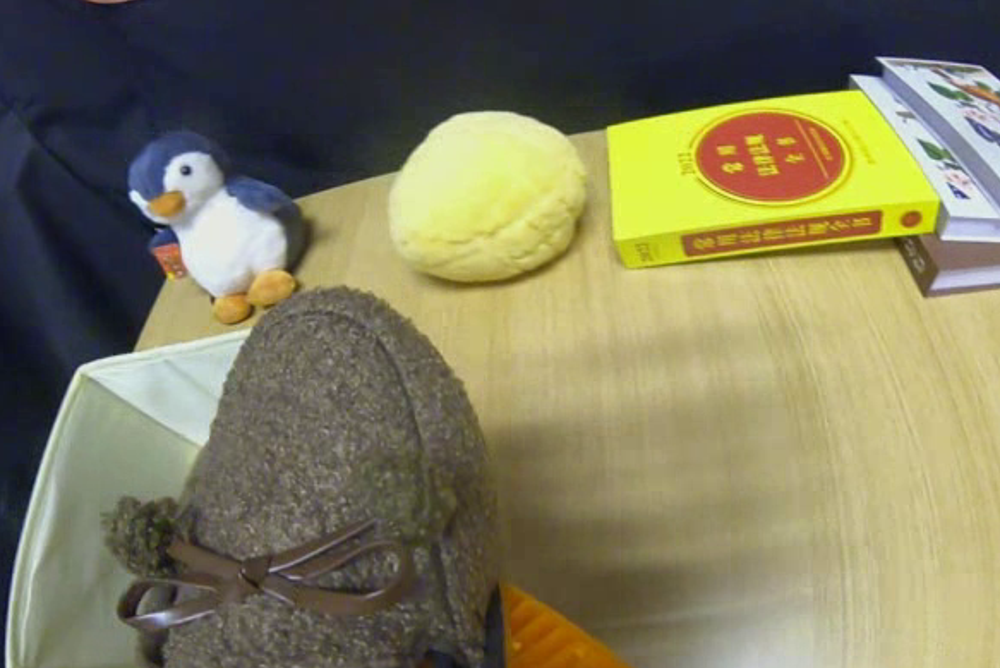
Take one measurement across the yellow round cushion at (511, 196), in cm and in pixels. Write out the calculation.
Actual size ≈ 15.7 cm
Opposite edges: (390, 196), (584, 196)
Size in the image = 584 - 390 = 194 px
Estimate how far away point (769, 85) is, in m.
0.496
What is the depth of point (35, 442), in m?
0.739
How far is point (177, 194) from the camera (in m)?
0.466
